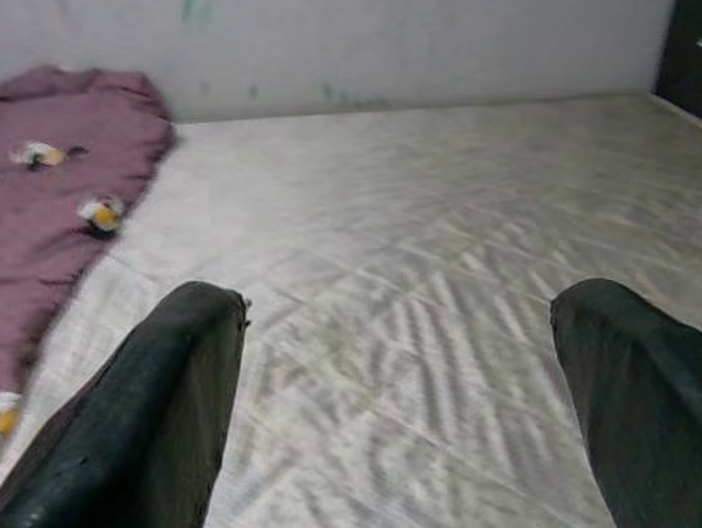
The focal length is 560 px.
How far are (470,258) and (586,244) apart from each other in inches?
7.28

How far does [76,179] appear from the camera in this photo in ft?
3.502

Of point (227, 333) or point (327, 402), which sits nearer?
point (227, 333)

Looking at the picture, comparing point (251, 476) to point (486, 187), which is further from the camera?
point (486, 187)

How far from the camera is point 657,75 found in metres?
1.404

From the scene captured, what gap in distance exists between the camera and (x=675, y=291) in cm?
75.9

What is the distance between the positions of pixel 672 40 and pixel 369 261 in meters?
1.028

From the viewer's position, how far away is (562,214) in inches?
37.05

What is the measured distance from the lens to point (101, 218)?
94.8 cm

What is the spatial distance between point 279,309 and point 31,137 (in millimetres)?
783

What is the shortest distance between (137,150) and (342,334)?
70.3 cm

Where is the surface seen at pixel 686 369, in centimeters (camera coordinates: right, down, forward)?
(4.2, 1.3, 6.9)

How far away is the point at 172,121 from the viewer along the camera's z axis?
1.429 m

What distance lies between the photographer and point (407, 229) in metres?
0.923

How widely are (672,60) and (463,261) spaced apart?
3.016ft

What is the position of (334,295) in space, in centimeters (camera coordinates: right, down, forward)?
(-2.3, 4.4, 78.2)

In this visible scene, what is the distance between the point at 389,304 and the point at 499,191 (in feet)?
1.257

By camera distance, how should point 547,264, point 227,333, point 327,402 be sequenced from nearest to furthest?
point 227,333, point 327,402, point 547,264

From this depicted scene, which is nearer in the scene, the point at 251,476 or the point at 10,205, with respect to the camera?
the point at 251,476

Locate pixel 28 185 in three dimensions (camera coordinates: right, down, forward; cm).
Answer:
(-60.5, -14.8, 106.8)

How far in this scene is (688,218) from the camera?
3.007 ft

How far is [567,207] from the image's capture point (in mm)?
963

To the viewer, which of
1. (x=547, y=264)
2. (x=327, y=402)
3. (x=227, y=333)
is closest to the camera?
(x=227, y=333)
